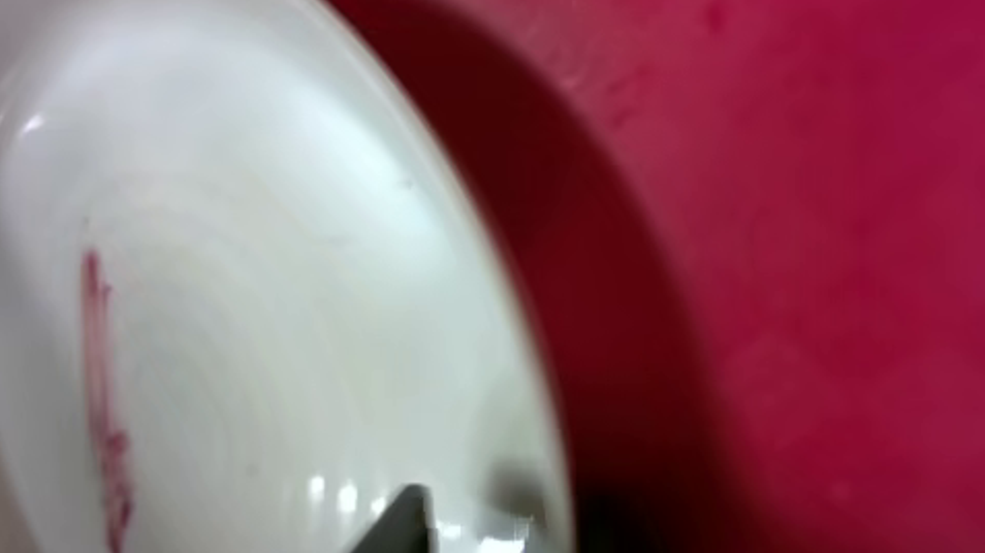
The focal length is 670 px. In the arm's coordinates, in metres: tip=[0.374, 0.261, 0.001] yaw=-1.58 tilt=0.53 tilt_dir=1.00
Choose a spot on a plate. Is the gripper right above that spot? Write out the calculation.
Plate: pixel (191, 343)
Where the gripper would land: (512, 505)
Gap right in the picture ≈ -0.071 m
Gap up in the picture ≈ 0.014 m
Picture right, in the arm's axes = (cos(yaw), sin(yaw)) = (cos(-1.58), sin(-1.58)) = (-0.009, -1.000)
Picture up, in the arm's axes = (-sin(yaw), cos(yaw)) = (1.000, -0.009)
Move = gap right * picture right + gap up * picture up = -0.071 * (-0.009, -1.000) + 0.014 * (1.000, -0.009) = (0.015, 0.071) m
New position = tip + move = (0.374, 0.261) + (0.015, 0.071) = (0.389, 0.332) m
Distance to move = sqrt(0.015^2 + 0.071^2) = 0.073 m
Lined up (within 0.02 m)? 0.073 >= 0.02, so no
